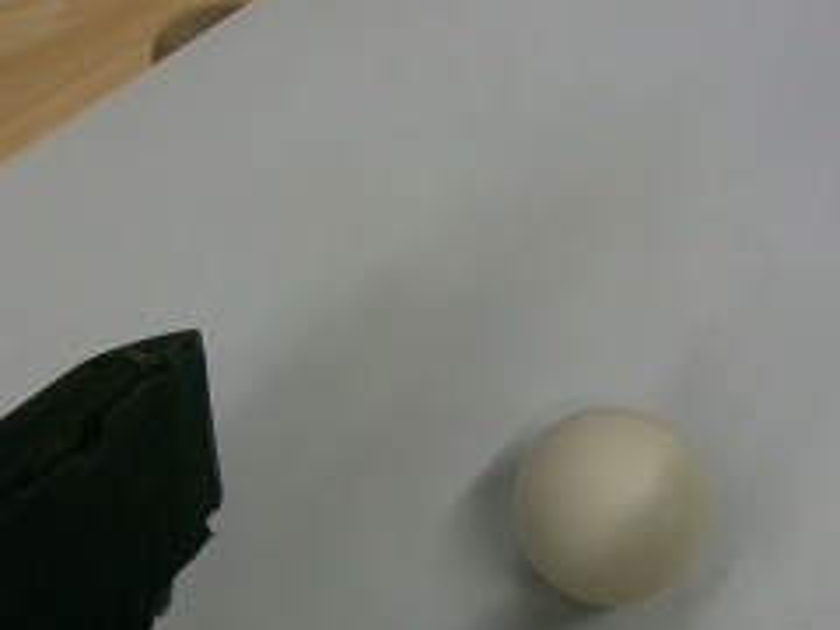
Judging by the image, how wide do you think the white ball is? I need it in cm.
3.8 centimeters
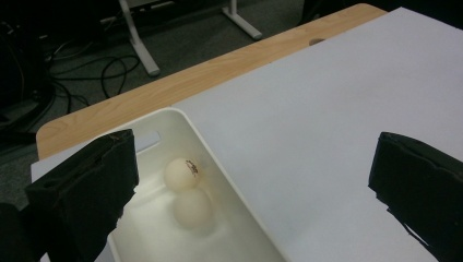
Judging by the image, how wide do you think the cream ball at pixel (180, 171) is? I need it in cm.
3.7 centimeters
